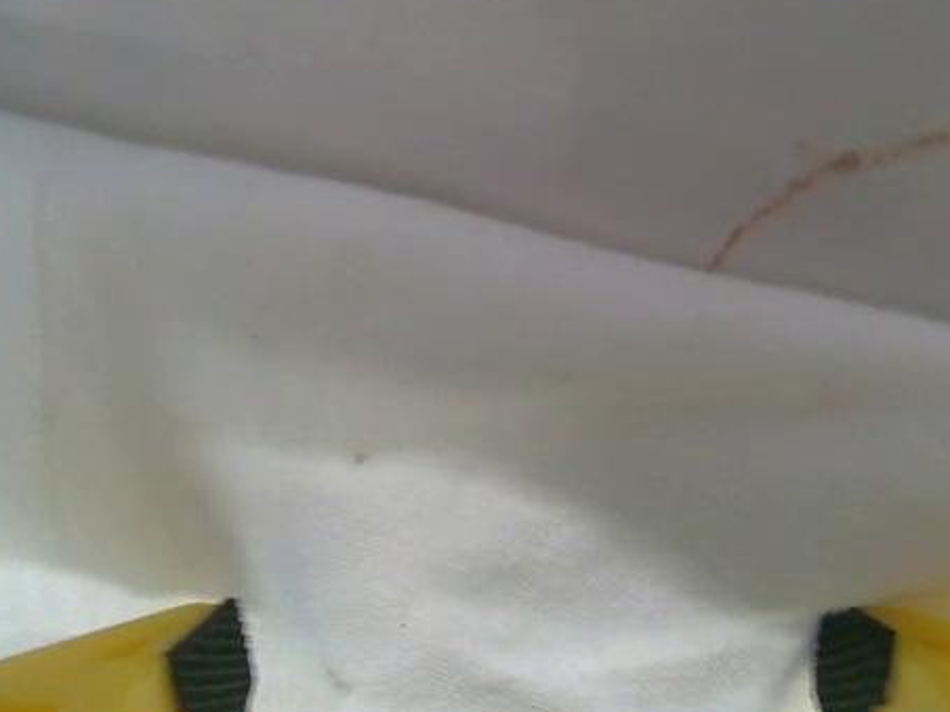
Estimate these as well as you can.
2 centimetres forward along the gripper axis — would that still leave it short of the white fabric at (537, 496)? No
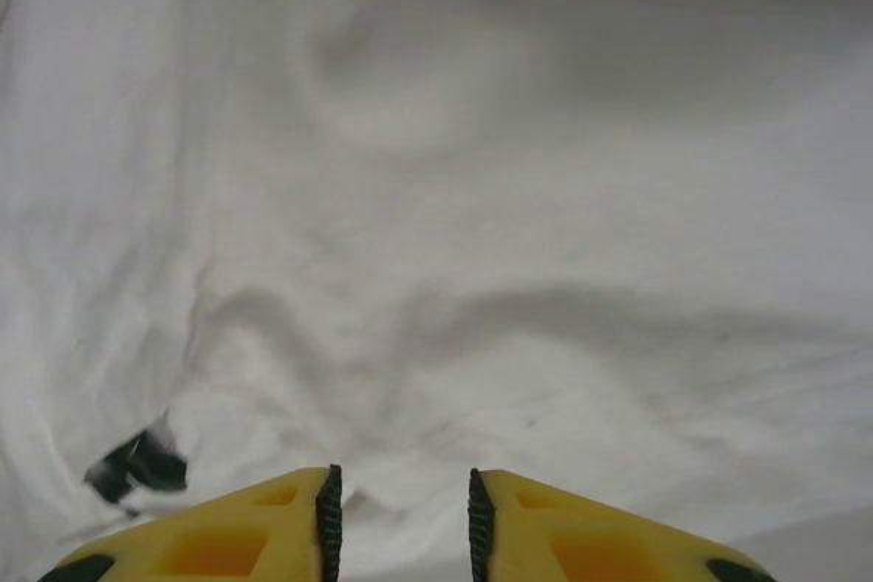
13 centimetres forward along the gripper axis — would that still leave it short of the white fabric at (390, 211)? No
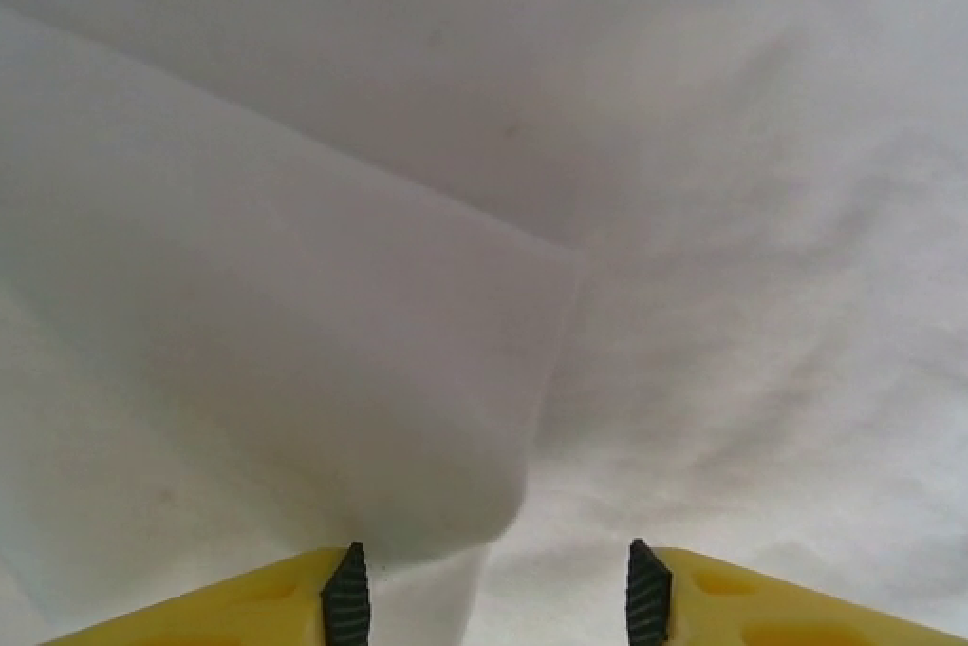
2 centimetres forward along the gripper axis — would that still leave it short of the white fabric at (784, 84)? Yes
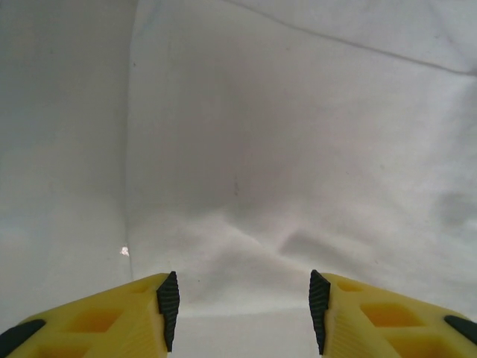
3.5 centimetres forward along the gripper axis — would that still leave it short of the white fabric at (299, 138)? Yes
